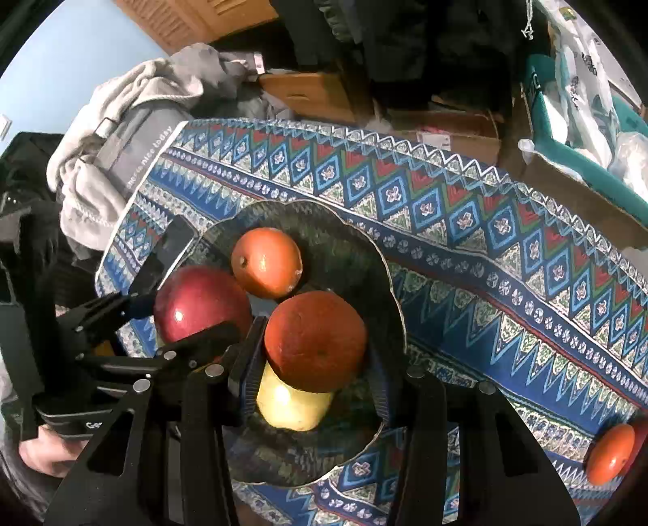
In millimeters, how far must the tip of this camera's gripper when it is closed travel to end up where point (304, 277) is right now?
105

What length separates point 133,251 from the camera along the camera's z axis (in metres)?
0.36

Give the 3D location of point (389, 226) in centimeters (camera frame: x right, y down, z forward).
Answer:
(6.6, -3.1, 21.2)

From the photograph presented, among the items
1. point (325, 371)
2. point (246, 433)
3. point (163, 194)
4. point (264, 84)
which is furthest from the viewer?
point (264, 84)

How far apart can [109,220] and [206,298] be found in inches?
17.19

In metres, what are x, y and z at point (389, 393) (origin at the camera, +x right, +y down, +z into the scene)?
(0.023, 0.041, 0.067)

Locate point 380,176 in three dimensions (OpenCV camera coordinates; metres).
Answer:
(0.063, -0.080, 0.219)

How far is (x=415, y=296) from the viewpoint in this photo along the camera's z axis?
178 mm

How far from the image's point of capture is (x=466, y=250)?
0.16 meters

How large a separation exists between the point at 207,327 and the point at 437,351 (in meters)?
0.15

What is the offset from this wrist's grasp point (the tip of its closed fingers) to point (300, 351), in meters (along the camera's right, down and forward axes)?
(-0.006, -0.003, -0.039)

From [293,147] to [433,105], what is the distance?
1.695 feet

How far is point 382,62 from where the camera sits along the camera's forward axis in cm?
29.7

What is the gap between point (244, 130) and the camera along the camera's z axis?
0.31 metres

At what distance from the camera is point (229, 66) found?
536 mm

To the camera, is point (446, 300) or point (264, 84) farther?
point (264, 84)

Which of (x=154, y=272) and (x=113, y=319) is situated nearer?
(x=113, y=319)

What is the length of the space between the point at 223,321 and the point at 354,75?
700 millimetres

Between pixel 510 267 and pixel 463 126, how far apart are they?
49.9 centimetres

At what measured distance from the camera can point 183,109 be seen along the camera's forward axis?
426 millimetres

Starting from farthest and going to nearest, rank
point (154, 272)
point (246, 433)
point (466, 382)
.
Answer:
point (154, 272) > point (246, 433) > point (466, 382)

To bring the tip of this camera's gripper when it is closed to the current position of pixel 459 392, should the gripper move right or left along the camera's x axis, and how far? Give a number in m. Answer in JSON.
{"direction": "right", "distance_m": 0.048}

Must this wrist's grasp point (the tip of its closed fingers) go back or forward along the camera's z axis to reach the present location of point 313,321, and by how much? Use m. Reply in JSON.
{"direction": "back", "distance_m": 0.035}

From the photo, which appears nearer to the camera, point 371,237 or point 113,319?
point 113,319

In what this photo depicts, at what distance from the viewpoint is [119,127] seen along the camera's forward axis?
33.2cm

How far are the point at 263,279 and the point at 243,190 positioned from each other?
15.3cm

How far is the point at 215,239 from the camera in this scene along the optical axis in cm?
24.6
